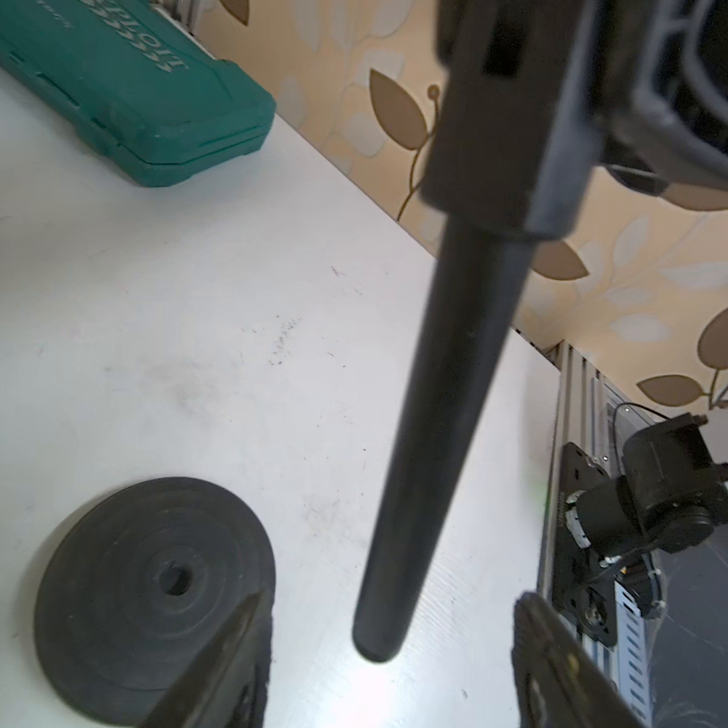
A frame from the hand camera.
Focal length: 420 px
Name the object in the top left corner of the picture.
A green plastic case
How far should the hand move laterally to line up with the green tool case located at [105, 79]?
Left by 22.8 cm.
In the direction the gripper is pointing, how far off is the green tool case located at [105, 79]?
33.3 cm.
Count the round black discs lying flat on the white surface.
One
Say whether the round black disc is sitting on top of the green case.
No
